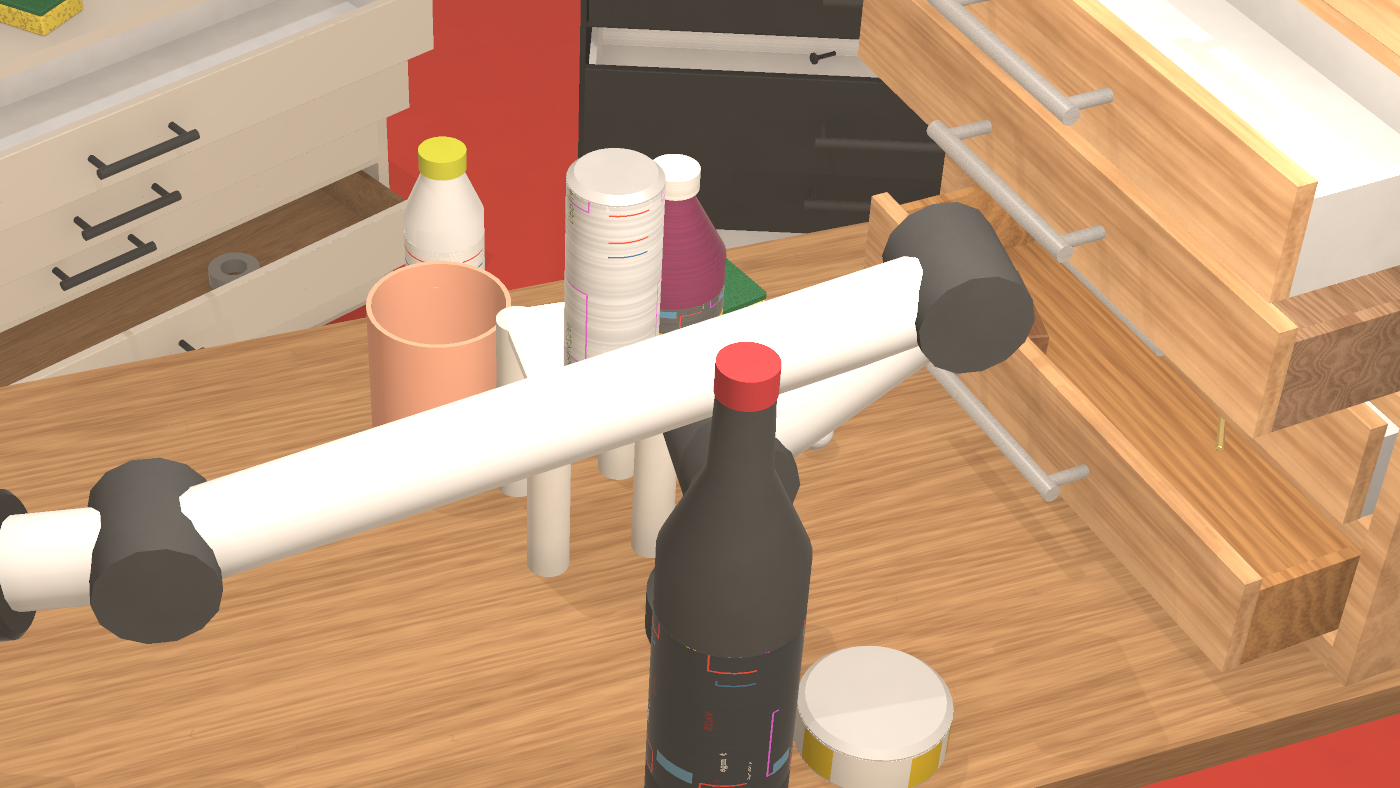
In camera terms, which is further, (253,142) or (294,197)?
(294,197)

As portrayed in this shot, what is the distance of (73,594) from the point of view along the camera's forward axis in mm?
1137

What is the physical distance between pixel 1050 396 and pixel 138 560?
568 millimetres

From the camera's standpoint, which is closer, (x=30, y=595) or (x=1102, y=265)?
(x=30, y=595)

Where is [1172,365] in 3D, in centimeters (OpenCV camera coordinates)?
(28.5, -1.7, 141.3)

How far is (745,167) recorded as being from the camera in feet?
8.785

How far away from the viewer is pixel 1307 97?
4.212 feet

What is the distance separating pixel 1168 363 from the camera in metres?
1.417

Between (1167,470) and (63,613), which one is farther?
(1167,470)

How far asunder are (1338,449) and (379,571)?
55.0 centimetres

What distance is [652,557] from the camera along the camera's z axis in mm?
1394

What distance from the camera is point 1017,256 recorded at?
1.620 m

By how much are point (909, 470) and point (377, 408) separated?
0.333m

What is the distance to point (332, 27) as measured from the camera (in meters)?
2.477

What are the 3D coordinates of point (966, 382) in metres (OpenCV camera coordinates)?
(0.171, -0.007, 1.498)

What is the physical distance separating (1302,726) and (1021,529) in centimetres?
20.6

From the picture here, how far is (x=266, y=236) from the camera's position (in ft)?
9.241

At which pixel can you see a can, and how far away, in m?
(612, 252), 1.243 m
